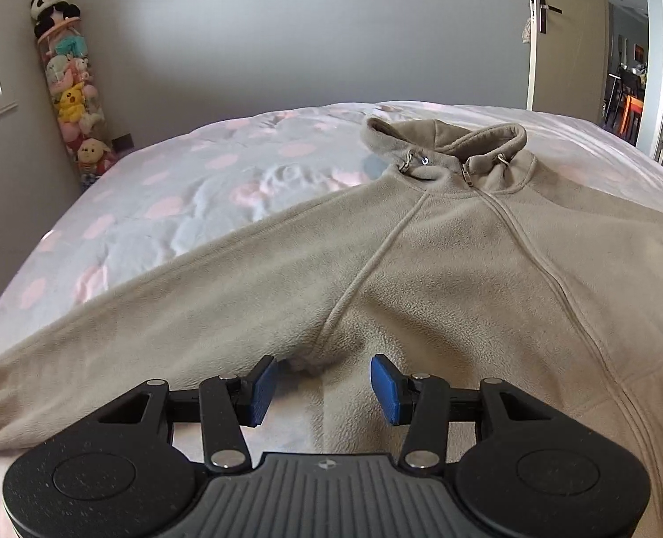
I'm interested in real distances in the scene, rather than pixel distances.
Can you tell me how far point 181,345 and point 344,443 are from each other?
15.4cm

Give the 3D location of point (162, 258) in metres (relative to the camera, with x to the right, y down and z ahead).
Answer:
(-0.216, -0.016, 0.387)

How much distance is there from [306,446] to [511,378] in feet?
0.526

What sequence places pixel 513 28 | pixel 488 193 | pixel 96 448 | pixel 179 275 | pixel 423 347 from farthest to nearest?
pixel 513 28 > pixel 488 193 > pixel 179 275 > pixel 423 347 > pixel 96 448

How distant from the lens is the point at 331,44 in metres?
1.377

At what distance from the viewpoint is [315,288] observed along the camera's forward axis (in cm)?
26.9

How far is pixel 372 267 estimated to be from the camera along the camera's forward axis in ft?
0.924

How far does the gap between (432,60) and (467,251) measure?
1.599 m

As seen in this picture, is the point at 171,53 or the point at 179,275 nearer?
the point at 179,275

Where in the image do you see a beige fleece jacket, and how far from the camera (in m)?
(457, 263), 0.296 m

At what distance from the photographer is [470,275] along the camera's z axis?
0.284m

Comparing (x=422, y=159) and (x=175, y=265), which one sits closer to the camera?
(x=175, y=265)

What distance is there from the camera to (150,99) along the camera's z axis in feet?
4.667

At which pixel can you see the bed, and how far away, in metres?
(156, 201), 0.524 metres

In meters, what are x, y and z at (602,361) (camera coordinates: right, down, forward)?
(0.242, 0.078, 0.212)

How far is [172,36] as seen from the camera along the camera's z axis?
48.32 inches

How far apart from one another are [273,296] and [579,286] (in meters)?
0.312

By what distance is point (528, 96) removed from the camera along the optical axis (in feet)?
4.744

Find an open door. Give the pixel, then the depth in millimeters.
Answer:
(564,50), 1205 millimeters

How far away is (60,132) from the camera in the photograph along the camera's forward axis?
1220 mm
